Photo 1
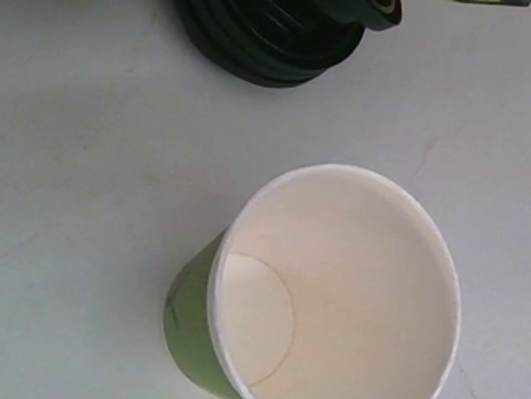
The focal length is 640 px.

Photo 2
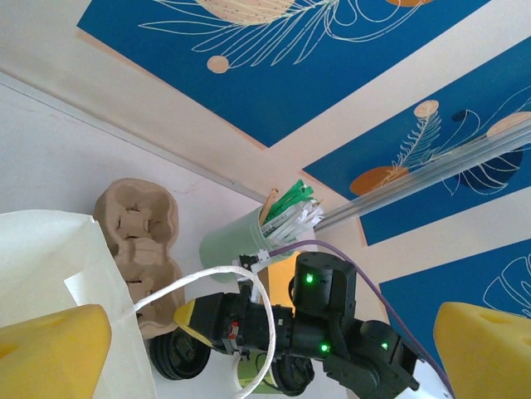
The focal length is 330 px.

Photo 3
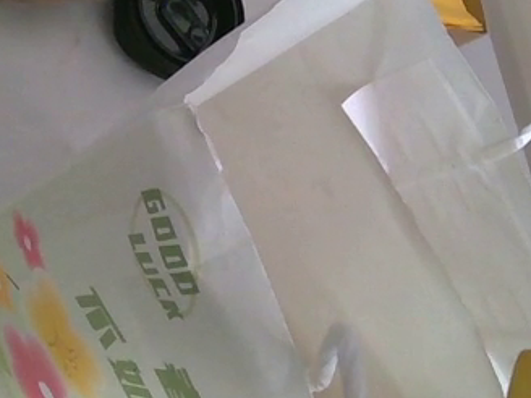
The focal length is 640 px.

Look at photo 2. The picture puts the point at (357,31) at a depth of 51.9 cm.
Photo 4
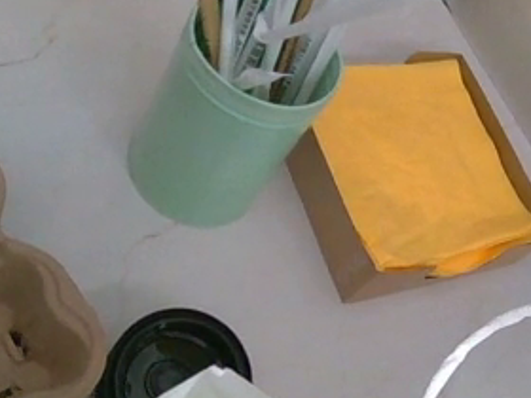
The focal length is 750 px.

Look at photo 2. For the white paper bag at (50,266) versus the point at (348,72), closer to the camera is the white paper bag at (50,266).
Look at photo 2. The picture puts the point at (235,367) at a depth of 57.2 cm.
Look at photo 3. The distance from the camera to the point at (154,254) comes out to 16.1 cm.
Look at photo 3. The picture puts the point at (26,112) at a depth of 38.7 cm.
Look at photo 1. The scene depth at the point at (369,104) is 35.2 cm.
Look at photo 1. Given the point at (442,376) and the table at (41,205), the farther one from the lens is the table at (41,205).
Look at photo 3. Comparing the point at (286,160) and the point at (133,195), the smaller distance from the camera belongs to the point at (133,195).
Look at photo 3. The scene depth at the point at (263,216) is 31.4 cm.
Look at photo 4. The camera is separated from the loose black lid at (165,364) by 47.8 cm.
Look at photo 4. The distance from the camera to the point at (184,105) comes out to 48.5 cm.
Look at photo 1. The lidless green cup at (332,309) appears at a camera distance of 27.1 cm.
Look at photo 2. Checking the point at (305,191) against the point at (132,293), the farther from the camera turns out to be the point at (305,191).
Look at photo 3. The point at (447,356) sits 28.5 cm from the camera.
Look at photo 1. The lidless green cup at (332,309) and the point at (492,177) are 16.5 cm apart.
